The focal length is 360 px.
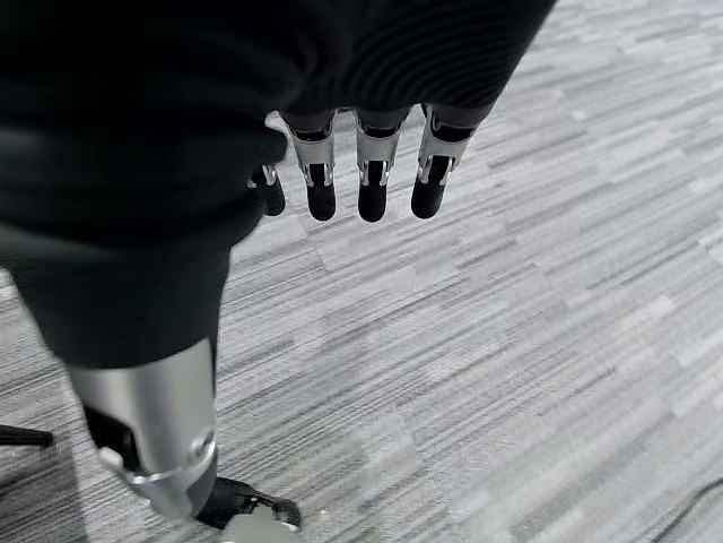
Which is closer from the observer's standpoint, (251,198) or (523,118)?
(251,198)

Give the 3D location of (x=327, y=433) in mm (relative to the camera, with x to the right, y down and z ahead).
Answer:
(-30, 254, 625)

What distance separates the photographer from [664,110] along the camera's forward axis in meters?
1.082

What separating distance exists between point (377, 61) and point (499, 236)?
0.847 meters

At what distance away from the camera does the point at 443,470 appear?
614 mm

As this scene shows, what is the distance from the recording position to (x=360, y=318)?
2.378 ft

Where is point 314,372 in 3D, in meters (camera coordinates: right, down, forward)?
(-0.056, 0.158, 0.670)

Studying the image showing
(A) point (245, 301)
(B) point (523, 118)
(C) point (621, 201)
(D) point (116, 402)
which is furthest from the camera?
(B) point (523, 118)

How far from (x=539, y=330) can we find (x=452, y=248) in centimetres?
24.9

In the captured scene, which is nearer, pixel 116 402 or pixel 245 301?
pixel 116 402

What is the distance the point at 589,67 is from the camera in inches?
45.06

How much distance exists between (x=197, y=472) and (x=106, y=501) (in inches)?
25.80

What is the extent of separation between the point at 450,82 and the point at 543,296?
80.6 cm

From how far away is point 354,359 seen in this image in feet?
2.254

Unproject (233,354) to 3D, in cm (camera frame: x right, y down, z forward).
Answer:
(-21.0, 12.5, 67.4)

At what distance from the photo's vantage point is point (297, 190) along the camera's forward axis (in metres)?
0.854

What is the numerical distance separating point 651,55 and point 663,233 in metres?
0.783

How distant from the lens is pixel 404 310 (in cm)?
73.8

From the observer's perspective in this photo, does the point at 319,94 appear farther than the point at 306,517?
No

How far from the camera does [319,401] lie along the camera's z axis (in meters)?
0.648

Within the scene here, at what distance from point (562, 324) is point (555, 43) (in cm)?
102.4

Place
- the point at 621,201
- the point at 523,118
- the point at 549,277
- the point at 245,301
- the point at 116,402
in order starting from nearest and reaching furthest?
the point at 116,402, the point at 245,301, the point at 549,277, the point at 621,201, the point at 523,118

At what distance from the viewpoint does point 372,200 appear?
188 millimetres
